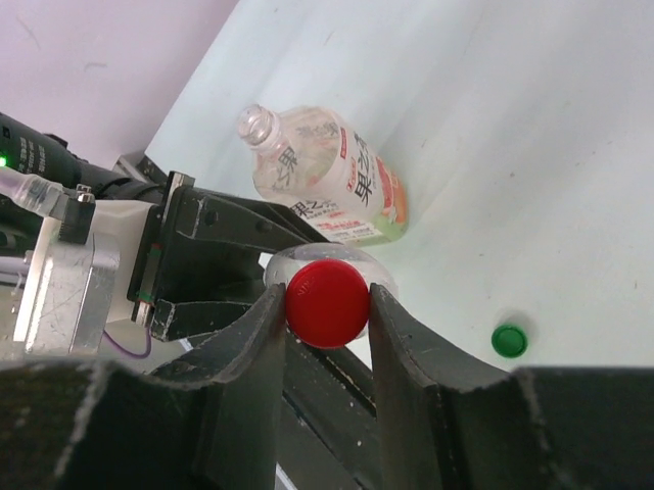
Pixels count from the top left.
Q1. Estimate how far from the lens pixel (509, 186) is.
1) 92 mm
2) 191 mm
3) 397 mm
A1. 3

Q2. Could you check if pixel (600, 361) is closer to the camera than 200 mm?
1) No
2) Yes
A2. 1

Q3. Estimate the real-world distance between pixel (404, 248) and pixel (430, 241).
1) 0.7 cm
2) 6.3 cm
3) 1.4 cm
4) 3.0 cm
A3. 4

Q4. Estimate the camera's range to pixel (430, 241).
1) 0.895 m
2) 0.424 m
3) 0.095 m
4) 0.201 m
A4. 2

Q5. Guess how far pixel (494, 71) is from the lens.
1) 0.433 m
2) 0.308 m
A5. 1

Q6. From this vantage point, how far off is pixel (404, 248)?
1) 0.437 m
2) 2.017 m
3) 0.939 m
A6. 1

